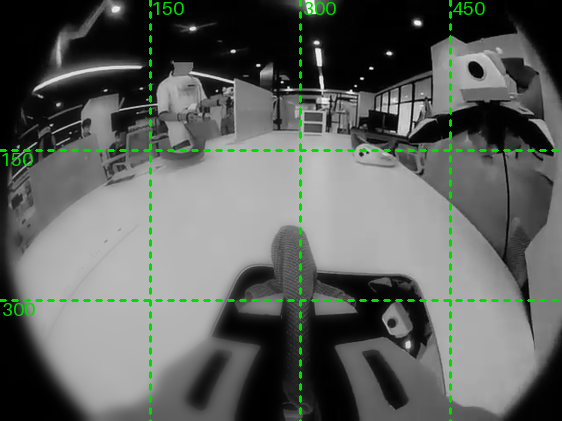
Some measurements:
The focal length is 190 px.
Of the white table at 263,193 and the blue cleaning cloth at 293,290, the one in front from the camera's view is the blue cleaning cloth.
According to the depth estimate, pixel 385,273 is 16 cm from the camera.
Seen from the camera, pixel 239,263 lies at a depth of 17 cm.
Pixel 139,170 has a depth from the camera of 54 cm.
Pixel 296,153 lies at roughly 62 cm from the camera.
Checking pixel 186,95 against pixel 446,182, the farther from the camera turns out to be pixel 186,95.
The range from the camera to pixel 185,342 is 9 cm.
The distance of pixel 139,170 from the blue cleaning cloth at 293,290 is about 79 cm.
